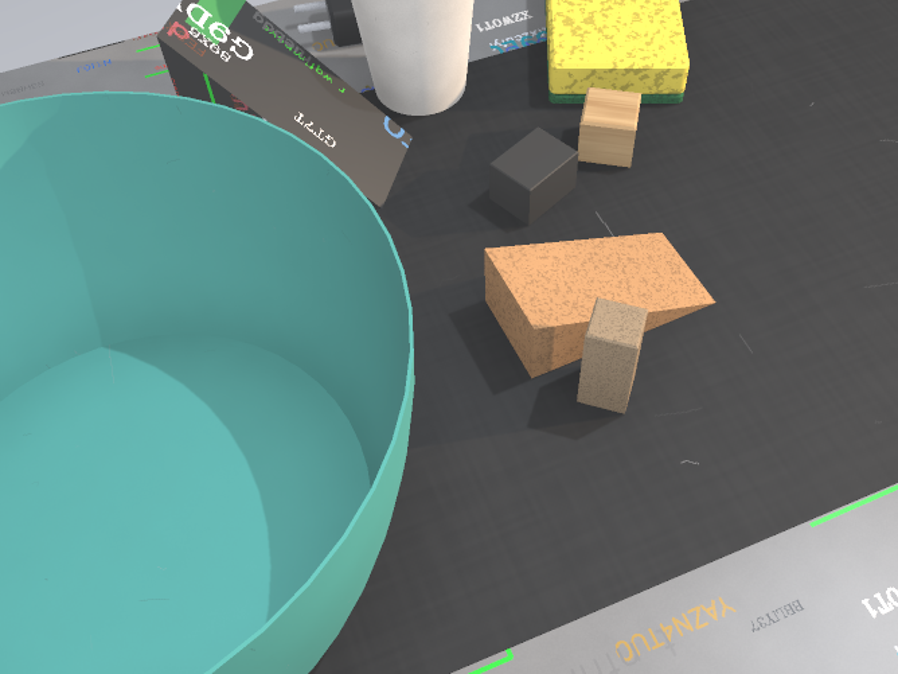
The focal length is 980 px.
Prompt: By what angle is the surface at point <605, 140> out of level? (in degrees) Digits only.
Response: 90

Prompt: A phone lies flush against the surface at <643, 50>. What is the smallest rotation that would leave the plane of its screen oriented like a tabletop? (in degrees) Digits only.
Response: 0

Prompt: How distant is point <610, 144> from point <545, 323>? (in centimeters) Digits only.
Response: 13.2

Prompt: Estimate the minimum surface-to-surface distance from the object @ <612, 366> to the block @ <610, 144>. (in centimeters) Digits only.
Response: 12.4

